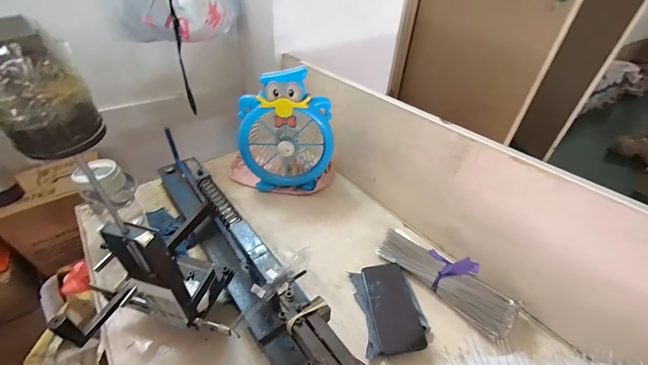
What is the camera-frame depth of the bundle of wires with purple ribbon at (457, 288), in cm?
55.5
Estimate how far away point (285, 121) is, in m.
0.66
